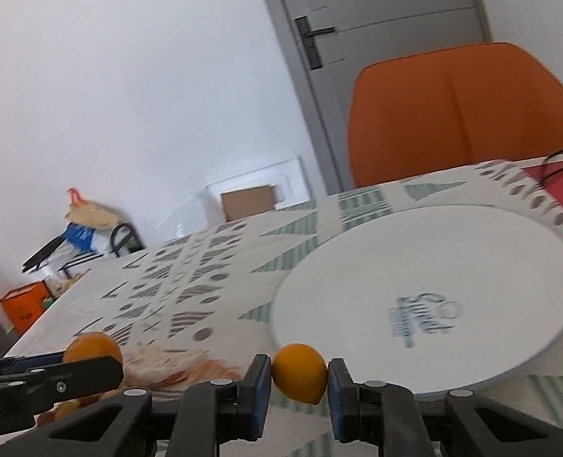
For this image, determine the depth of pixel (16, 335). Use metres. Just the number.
2.31
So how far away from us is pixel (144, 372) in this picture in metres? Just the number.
0.28
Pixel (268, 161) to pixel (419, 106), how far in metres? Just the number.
1.11
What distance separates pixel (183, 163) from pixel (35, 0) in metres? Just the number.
1.29
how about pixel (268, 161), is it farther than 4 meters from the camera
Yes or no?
No
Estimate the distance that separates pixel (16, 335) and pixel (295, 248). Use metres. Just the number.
2.78
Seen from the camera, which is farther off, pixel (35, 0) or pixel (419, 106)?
pixel (35, 0)
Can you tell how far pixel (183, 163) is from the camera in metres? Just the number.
1.83
